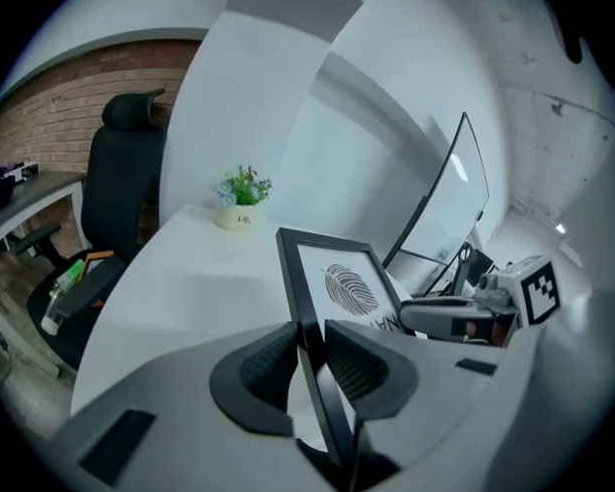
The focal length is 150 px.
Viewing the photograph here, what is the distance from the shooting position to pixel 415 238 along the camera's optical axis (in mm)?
771

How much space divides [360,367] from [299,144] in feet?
2.54

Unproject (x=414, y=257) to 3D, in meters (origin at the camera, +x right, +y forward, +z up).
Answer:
(1.183, 1.453, -0.130)

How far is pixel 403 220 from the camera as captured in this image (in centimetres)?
107.9

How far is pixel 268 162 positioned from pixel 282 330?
0.53 m

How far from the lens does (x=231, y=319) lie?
0.651 ft

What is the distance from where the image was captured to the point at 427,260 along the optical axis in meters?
1.61

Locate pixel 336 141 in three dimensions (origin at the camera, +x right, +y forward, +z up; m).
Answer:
(0.145, 0.654, 0.521)

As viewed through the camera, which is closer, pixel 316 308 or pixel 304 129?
pixel 316 308

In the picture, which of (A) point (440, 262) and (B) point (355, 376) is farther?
(A) point (440, 262)

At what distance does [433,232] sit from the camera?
81.8 centimetres

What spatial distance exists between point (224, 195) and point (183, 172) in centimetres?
25.9

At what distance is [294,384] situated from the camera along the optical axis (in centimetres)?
14.8

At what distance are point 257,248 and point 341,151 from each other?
654mm

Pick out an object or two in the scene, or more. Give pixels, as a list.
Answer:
- black office chair (122, 185)

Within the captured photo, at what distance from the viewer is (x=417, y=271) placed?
167.0cm

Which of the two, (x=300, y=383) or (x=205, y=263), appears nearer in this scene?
(x=300, y=383)

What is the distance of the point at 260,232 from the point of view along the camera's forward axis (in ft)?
1.56
